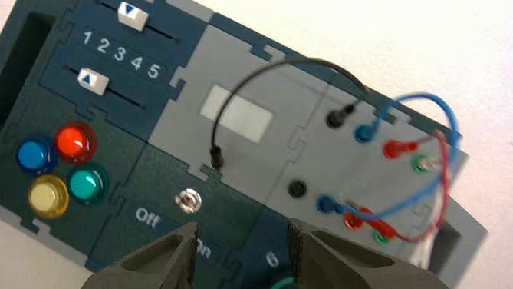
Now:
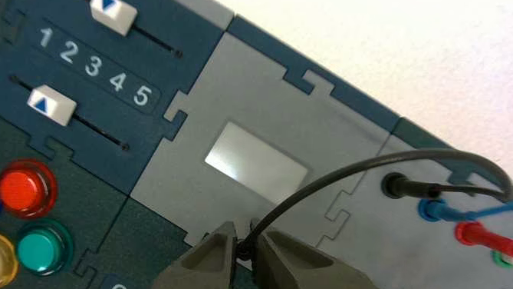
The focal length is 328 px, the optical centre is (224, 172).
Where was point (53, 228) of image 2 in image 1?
[94, 169]
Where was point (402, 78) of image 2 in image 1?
[352, 58]
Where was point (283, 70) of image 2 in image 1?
[250, 46]
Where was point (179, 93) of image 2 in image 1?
[179, 67]
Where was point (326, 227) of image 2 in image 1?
[289, 153]
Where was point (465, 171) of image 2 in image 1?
[385, 106]
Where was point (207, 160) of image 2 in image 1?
[201, 112]
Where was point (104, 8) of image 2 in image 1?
[127, 12]
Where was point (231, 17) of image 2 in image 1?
[212, 14]
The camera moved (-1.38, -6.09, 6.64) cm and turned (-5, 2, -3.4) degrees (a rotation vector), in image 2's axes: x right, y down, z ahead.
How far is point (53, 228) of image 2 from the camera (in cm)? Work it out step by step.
Match in image 1: (94, 169)
Lens distortion: small
Without the rotation = (94, 169) rotated by (5, -2, 3.4) degrees = (81, 132)
Shift in y = 132 − 228 = -96 px
Pixels from centre = 132 − 172 = -40 px
Depth = (focal length × move down − pixels from centre × move ahead) / shift = (328 × (-6.09) − (-40) × 6.64) / (-96) = (-1997.52 − (-265.6)) / (-96) = -1731.92 / (-96) = 18.0 cm
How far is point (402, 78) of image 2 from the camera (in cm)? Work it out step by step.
Match in image 1: (352, 58)
Lens distortion: small
Without the rotation = (352, 58) rotated by (5, -2, 3.4) degrees = (351, 34)
Shift in x = 351 − 402 = -51 px
Pixels from centre = 351 − 224 = 127 px
Depth = (focal length × move right − pixels from centre × move ahead) / shift = (328 × (-1.38) − 127 × 6.64) / (-51) = (-452.64 − 843.28) / (-51) = -1295.92 / (-51) = 25.4 cm
